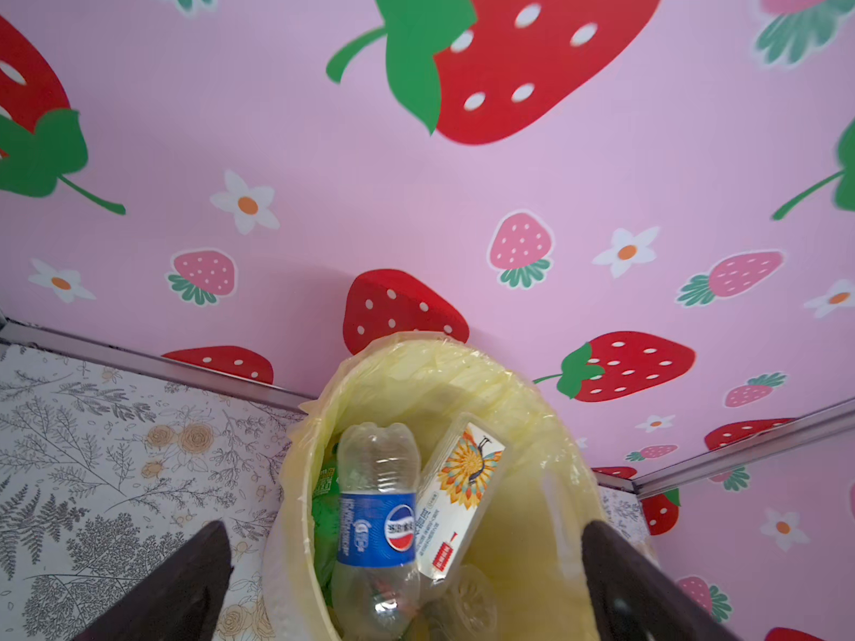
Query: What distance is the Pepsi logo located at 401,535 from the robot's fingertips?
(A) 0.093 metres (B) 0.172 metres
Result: B
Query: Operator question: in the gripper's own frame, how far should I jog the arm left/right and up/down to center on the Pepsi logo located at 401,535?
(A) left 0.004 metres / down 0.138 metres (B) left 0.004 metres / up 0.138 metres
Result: A
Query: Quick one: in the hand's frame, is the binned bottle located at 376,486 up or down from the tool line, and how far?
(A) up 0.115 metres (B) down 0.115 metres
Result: B
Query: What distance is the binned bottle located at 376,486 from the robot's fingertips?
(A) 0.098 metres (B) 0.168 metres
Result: B
